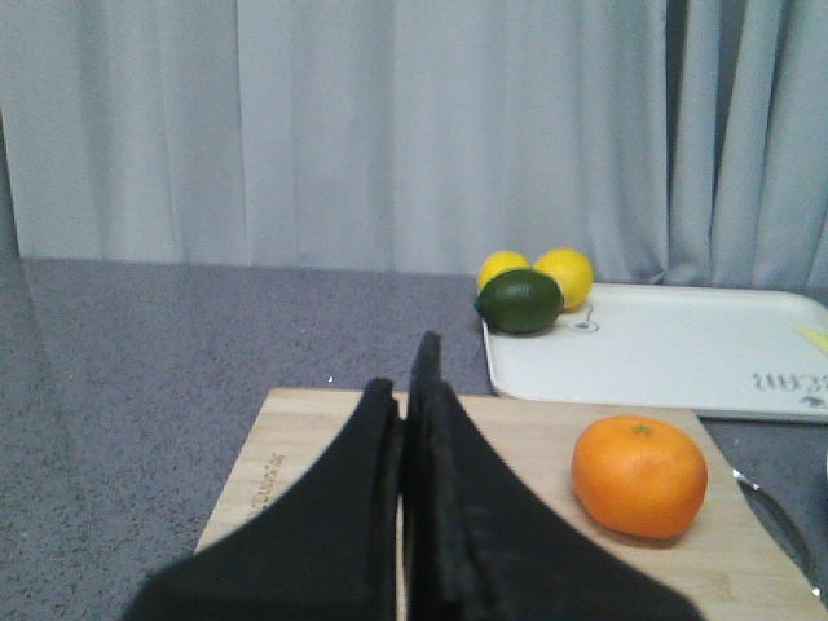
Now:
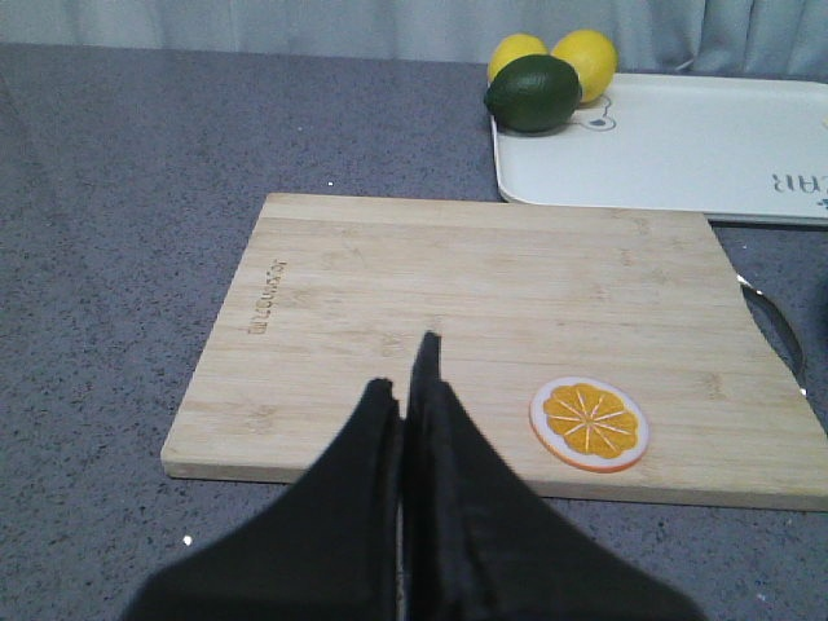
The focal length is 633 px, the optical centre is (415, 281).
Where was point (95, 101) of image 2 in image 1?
[113, 308]
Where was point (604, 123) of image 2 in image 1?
[588, 326]
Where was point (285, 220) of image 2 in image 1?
[285, 414]
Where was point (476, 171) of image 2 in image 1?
[470, 368]
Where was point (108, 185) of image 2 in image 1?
[116, 383]
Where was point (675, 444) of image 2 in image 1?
out of view
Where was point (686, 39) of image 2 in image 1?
[655, 256]
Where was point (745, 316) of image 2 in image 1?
[746, 512]
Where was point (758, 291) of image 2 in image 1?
[756, 486]
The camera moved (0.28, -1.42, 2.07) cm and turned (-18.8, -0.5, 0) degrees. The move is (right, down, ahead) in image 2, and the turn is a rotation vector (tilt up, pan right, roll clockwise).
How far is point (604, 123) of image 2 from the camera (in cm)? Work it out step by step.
Same point in image 1: (588, 326)
Lens distortion: small
Corrected for the turn = (588, 326) rotated by (18.8, 0.5, 0) degrees = (600, 114)
Shift in y = 114 − 123 = -9 px, too small to triangulate
Estimated depth ≈ 63.6 cm
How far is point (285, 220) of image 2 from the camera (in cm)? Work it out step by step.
Same point in image 1: (285, 414)
Lens distortion: small
Corrected for the turn = (285, 414) rotated by (18.8, 0.5, 0) degrees = (293, 204)
Shift in y = 204 − 220 = -16 px
Pixels from centre = 204 − 281 = -77 px
Depth = (focal length × move down − pixels from centre × move ahead) ÷ shift = (633 × (-1.42) − (-77) × 2.07) ÷ (-16) = (-898.86 − (-159.39)) ÷ (-16) = -739.47 ÷ (-16) = 46.2 cm
